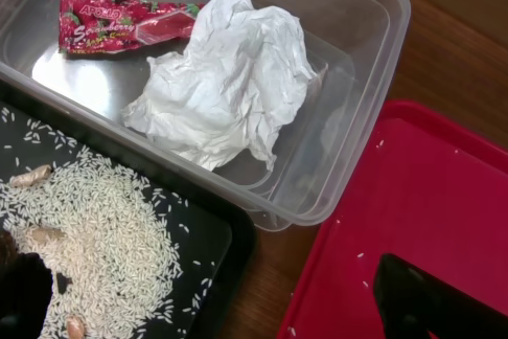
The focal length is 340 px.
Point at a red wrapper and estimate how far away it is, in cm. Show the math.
Position in the image: (109, 24)
Edge pixels: (59, 21), (189, 34)
Span in the image = √((189 − 59)² + (34 − 21)²) = 131 px
Actual span ≈ 11.3 cm
Depth = focal length × actual span ÷ span in the image = 340 × 11.3 ÷ 131 = 29.3 cm
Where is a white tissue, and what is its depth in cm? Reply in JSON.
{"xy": [223, 96], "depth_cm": 26.6}
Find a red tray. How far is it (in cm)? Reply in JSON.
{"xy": [443, 204], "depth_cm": 32.0}
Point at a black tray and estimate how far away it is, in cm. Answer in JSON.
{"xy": [217, 243], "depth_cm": 28.6}
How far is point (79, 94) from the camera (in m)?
0.297
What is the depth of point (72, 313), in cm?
25.9
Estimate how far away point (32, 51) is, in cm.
29.9
